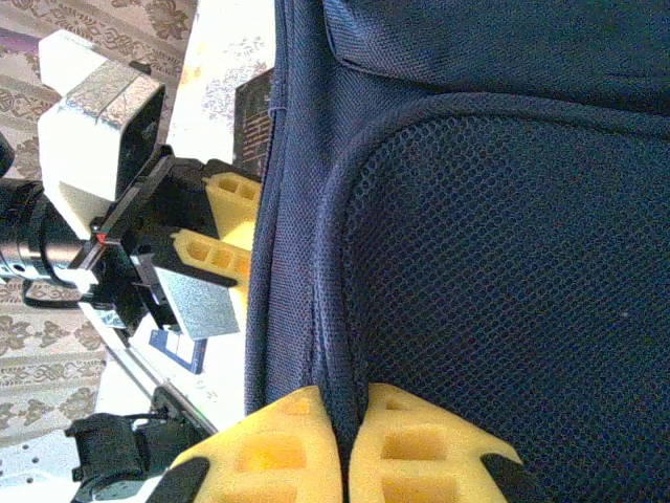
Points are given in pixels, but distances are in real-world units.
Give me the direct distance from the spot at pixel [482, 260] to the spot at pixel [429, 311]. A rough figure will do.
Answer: ~18 millimetres
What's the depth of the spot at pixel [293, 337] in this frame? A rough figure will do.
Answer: ~100 millimetres
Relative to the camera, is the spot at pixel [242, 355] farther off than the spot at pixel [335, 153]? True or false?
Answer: True
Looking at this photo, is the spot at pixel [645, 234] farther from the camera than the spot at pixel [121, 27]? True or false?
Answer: False
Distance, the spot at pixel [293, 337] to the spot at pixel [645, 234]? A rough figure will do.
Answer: ~93 millimetres
